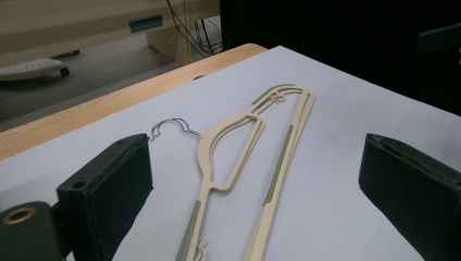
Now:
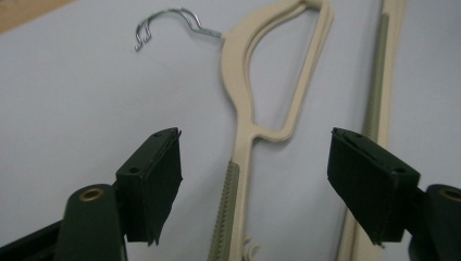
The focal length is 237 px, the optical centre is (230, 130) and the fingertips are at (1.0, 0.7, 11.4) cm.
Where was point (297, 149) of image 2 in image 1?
[235, 196]
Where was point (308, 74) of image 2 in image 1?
[245, 156]
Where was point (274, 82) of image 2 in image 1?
[226, 160]
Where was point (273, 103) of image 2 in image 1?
[224, 171]
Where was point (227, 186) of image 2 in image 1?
[193, 212]
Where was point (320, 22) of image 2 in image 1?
[255, 127]
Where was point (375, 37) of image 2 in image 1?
[285, 137]
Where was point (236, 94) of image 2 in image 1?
[203, 166]
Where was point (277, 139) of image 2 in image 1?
[223, 189]
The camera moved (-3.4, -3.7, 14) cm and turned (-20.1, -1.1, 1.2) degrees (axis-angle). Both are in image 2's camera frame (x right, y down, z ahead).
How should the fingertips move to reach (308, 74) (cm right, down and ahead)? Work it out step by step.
In image 1: (245, 156)
Lens distortion: small
With the camera's turn undone = (245, 156) rotated by (20.1, 1.1, -1.2) degrees = (250, 71)
Disparity in x = 250 - 308 = -58 px
Pixels from centre = 250 - 230 = 20 px
Depth = (focal length * move right - pixels from centre * move ahead) / disparity = (237 * (-3.4) - 20 * 14) / (-58) = (-805.8 - 280) / (-58) = -1085.8 / (-58) = 18.7 cm
Right of the camera = (x - centre x) * depth / focal length = (308 - 230) * 18.7 / 237 = 6.2 cm
Down from the camera = (y - centre y) * depth / focal length = (74 - 130) * 18.7 / 237 = -4.4 cm
From the fingertips = (right, down, depth) - fingertips = (6.2, -4.4, 18.7) - (1.0, 0.7, 11.4) = (5.2, -5.1, 7.3) cm
Would the fingertips close on that exact spot? no
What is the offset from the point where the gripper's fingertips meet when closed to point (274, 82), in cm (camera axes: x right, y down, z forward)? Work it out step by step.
In image 1: (226, 160)
Lens distortion: small
With the camera's turn undone = (226, 160) rotated by (20.1, 1.1, -1.2) degrees = (230, 76)
Disparity in x = 230 - 274 = -44 px
Pixels from centre = 230 - 230 = 0 px
Depth = (focal length * move right - pixels from centre * move ahead) / disparity = (237 * (-3.4) - 0 * 14) / (-44) = (-805.8 - 0) / (-44) = -805.8 / (-44) = 18.3 cm
Right of the camera = (x - centre x) * depth / focal length = (274 - 230) * 18.3 / 237 = 3.4 cm
Down from the camera = (y - centre y) * depth / focal length = (82 - 130) * 18.3 / 237 = -3.7 cm
From the fingertips = (right, down, depth) - fingertips = (3.4, -3.7, 18.3) - (1.0, 0.7, 11.4) = (2.4, -4.4, 6.9) cm
Would the fingertips close on that exact spot? no
